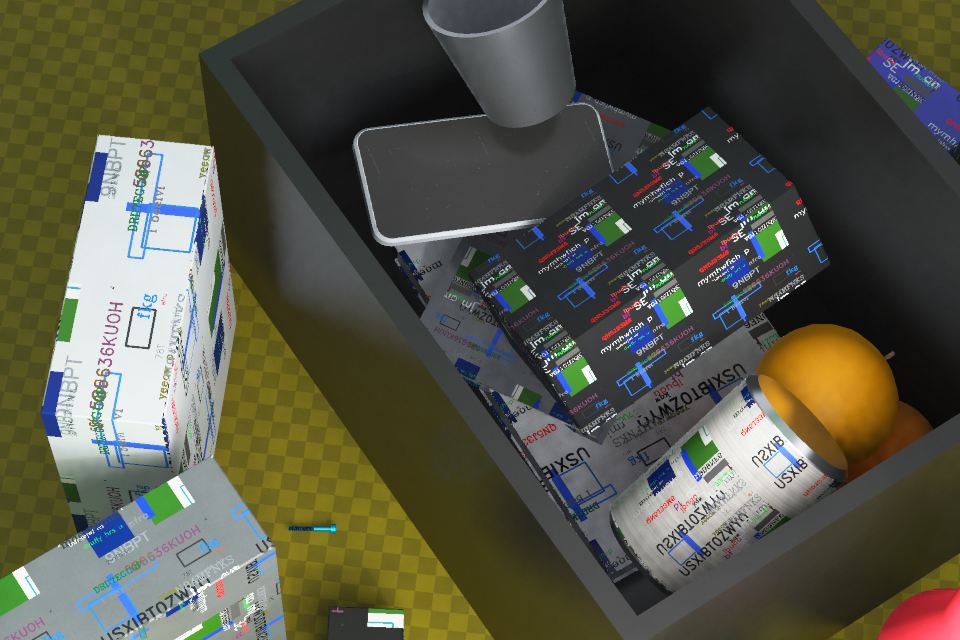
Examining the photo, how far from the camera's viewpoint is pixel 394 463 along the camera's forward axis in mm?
1371

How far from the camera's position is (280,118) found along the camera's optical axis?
4.493 ft

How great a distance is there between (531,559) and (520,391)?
20.5cm

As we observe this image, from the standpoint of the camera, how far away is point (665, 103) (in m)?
1.534

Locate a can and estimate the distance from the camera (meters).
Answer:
(726, 484), 1.235 meters

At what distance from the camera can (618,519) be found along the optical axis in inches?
49.85

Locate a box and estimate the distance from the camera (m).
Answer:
(650, 268), 1.275 m

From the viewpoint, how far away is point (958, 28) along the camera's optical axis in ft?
5.185

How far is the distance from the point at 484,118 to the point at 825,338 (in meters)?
0.228

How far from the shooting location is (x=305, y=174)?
1258 mm

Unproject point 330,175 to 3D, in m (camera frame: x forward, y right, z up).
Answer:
(1.457, -0.090, 0.087)

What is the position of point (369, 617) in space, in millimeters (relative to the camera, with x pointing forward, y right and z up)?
(1335, -61, -164)

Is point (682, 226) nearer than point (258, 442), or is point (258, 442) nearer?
point (682, 226)

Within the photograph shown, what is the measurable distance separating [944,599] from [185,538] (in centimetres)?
37.1

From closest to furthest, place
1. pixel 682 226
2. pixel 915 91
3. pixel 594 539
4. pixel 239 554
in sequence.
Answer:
pixel 239 554 < pixel 682 226 < pixel 594 539 < pixel 915 91

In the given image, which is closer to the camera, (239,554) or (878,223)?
(239,554)

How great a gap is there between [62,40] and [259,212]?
278 mm

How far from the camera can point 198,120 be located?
1.531 meters

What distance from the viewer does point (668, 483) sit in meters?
1.253
